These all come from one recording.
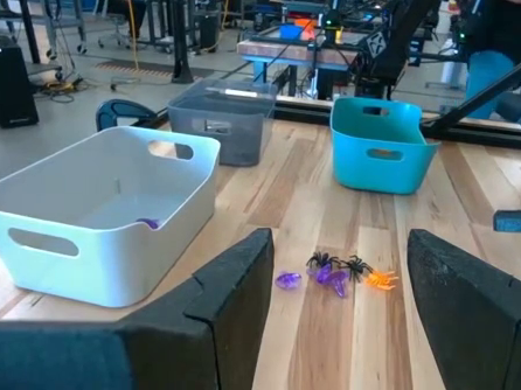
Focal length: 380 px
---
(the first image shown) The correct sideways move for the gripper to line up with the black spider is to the right.
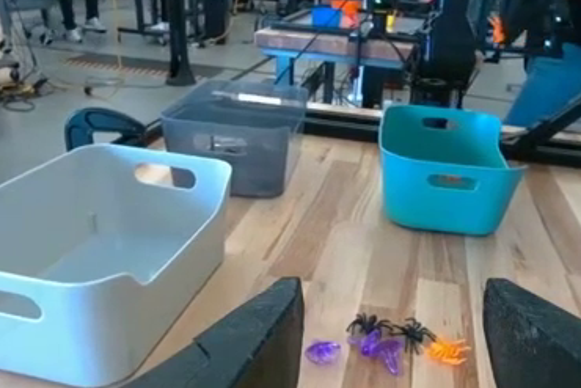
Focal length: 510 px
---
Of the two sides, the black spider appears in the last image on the right.
